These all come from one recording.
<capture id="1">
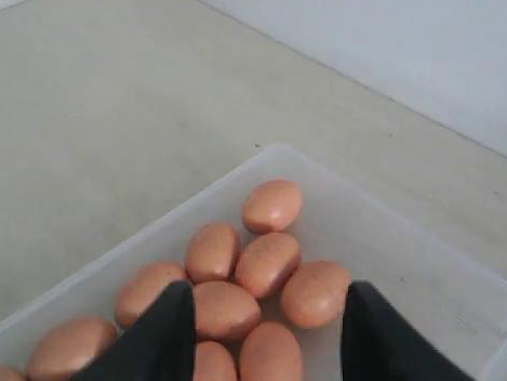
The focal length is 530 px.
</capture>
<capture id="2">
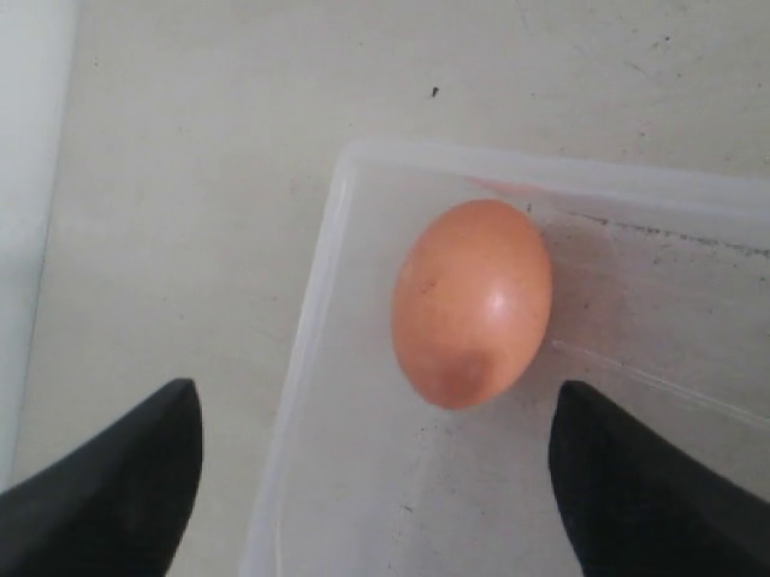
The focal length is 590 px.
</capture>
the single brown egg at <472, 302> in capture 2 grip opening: 4 centimetres
